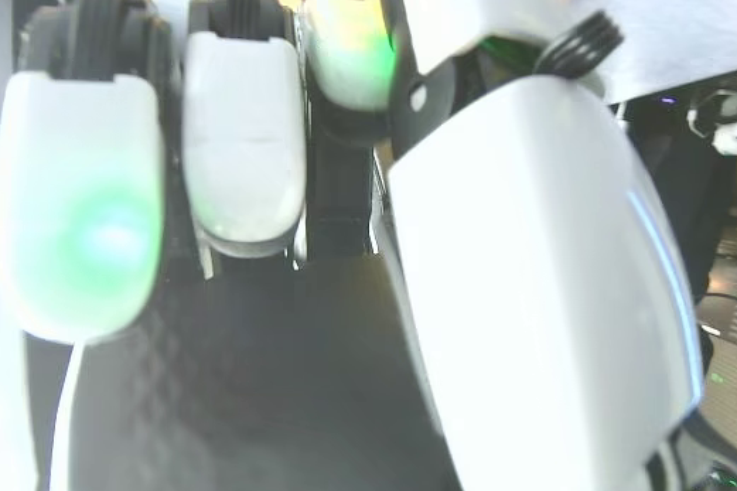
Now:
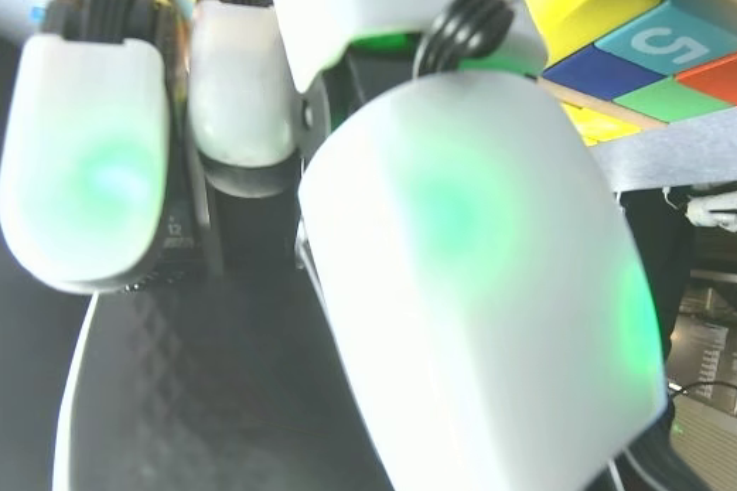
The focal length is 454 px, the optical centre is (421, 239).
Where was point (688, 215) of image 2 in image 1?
[715, 144]
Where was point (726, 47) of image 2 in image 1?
out of view
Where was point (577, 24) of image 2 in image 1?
out of view
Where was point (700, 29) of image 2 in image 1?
out of view
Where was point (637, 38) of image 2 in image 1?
out of view
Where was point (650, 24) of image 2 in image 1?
out of view
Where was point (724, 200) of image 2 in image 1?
out of view
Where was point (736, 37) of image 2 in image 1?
out of view
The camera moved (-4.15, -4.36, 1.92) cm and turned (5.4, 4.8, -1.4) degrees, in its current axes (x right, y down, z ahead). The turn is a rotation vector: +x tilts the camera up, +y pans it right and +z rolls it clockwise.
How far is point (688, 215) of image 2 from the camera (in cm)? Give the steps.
Match in image 1: (715, 144)
Lens distortion: too large to triangulate
Estimated depth ≈ 95.4 cm
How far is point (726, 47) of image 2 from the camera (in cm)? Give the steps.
Match in image 1: out of view, so can't triangulate
Estimated depth ≈ 11.2 cm
